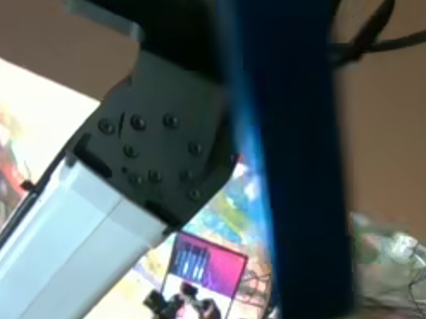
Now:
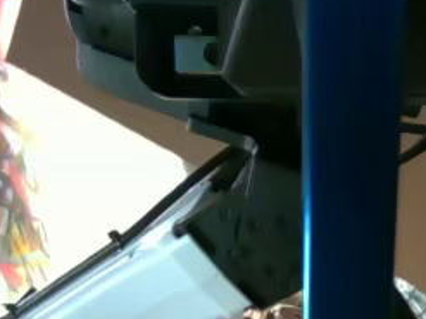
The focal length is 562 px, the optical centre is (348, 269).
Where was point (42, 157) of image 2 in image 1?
[31, 146]
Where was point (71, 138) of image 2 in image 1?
[57, 125]
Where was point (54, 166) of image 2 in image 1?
[43, 155]
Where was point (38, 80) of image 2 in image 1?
[3, 60]
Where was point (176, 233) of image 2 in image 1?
moved
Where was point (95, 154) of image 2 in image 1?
hidden
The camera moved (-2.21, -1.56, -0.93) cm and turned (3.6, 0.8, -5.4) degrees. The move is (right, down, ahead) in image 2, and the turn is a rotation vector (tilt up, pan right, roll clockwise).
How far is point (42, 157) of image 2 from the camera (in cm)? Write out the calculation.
Same point in image 1: (31, 146)
Lens distortion: small
With the camera's turn undone = (31, 146) rotated by (-3.6, -0.8, 5.4) degrees = (36, 152)
Parallax in x = 36 - 42 = -6 px, too small to triangulate
Depth ≈ 246.6 cm
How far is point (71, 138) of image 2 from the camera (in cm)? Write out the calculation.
Same point in image 1: (57, 125)
Lens distortion: small
With the camera's turn undone = (57, 125) rotated by (-3.6, -0.8, 5.4) degrees = (65, 134)
Parallax in x = 65 - 71 = -6 px, too small to triangulate
Depth ≈ 242.2 cm
